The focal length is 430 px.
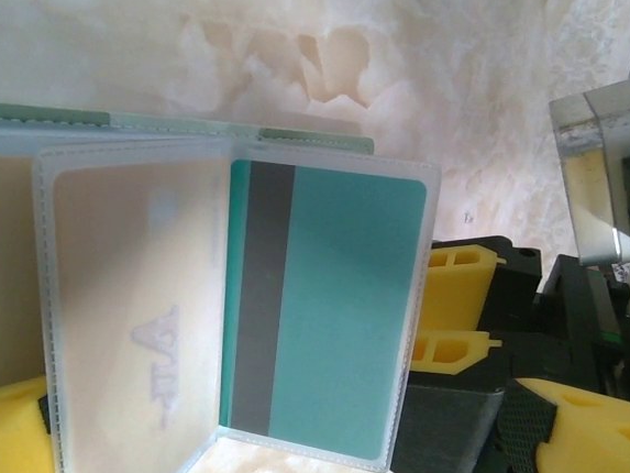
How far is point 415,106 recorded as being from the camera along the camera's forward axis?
202mm

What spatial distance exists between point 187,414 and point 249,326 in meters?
0.027

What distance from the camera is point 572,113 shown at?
112 mm

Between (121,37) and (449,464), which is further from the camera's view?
(449,464)

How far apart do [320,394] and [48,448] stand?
0.212ft

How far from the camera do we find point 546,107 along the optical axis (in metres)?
0.351

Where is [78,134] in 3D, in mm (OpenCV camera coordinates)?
(-48, -20, 84)

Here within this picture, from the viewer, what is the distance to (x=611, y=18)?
1.431 feet

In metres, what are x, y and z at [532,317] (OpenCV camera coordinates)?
(0.085, 0.032, 0.172)

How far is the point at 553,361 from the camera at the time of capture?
0.121 metres

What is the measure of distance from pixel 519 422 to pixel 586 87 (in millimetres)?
445

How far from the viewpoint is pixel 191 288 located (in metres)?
0.101

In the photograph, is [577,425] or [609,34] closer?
[577,425]

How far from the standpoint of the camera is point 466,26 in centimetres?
22.1

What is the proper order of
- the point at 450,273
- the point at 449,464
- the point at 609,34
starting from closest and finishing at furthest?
the point at 449,464
the point at 450,273
the point at 609,34

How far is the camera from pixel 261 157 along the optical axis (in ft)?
0.340

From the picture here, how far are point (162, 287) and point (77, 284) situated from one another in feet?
0.070

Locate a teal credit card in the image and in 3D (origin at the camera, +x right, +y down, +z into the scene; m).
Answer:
[328,314], at (0.003, 0.019, 0.108)
